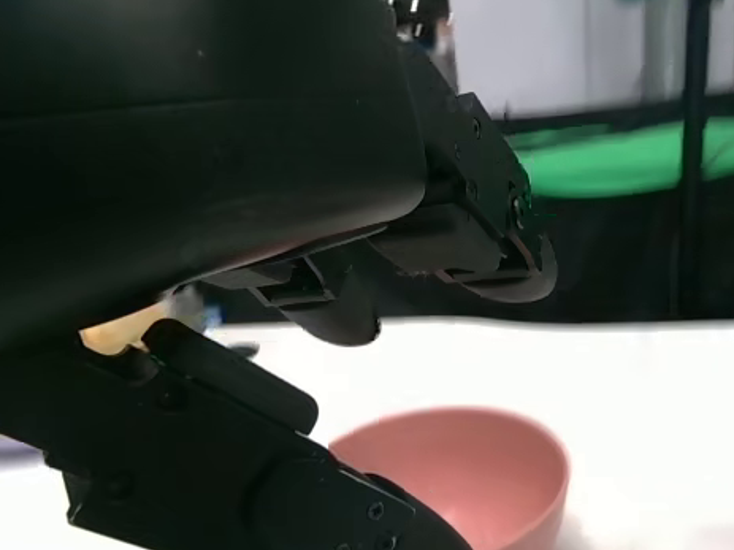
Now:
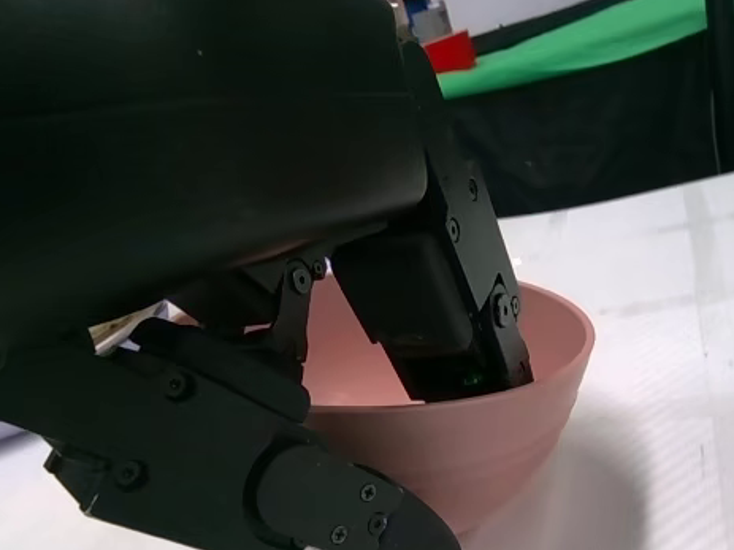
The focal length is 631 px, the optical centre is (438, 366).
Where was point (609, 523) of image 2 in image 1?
out of view
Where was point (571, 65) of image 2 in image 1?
[562, 192]
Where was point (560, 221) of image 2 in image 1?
[538, 336]
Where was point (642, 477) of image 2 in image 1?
out of view
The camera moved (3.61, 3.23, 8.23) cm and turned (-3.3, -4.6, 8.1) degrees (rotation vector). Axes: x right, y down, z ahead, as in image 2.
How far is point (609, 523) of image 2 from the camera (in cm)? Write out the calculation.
In image 1: out of view, so can't triangulate
Depth ≈ 17.2 cm
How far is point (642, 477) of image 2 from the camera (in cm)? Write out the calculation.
In image 1: out of view, so can't triangulate
Depth ≈ 18.3 cm
